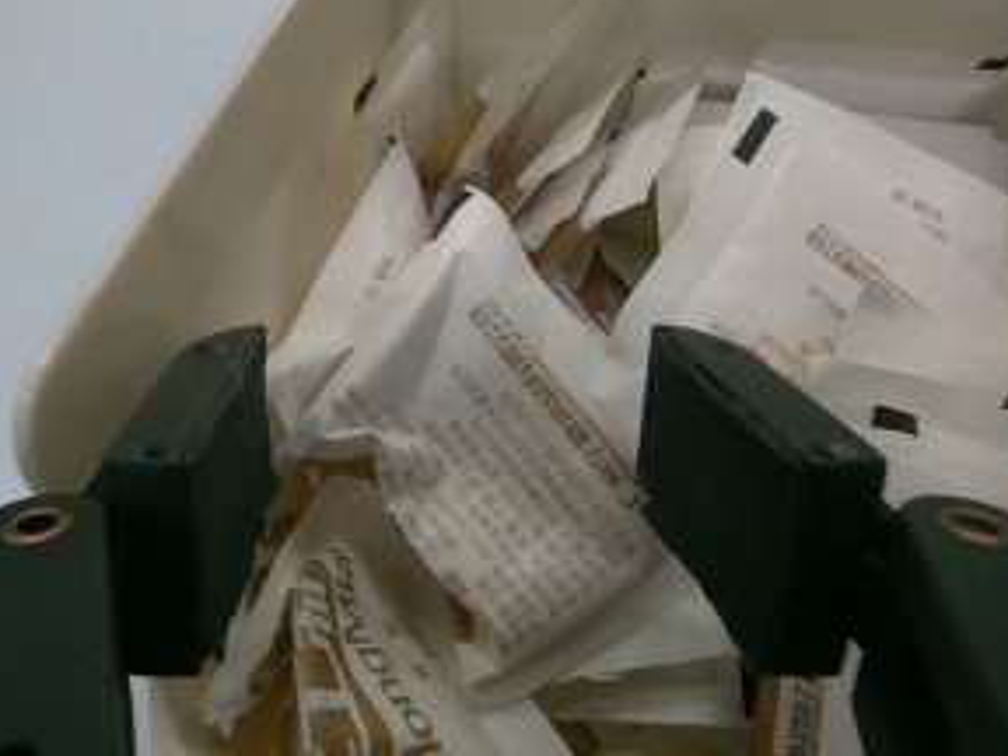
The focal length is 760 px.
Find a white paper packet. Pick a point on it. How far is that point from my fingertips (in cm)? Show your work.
Where the fingertips would meet: pixel (454, 380), depth ≈ 11.2 cm
White paper packet: pixel (911, 82), depth ≈ 14.0 cm
Forward = object depth − fingertip depth = 14.0 − 11.2 = 2.8 cm
Right of the fingertips ≈ 8.7 cm
Down from the fingertips ≈ -5.4 cm
Distance = √(forward² + right² + down²) = √(2.8² + 8.7² + (-5.4)²) = 10.6 cm
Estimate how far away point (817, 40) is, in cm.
14.1
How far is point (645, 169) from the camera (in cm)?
13.1
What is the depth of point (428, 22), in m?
0.15
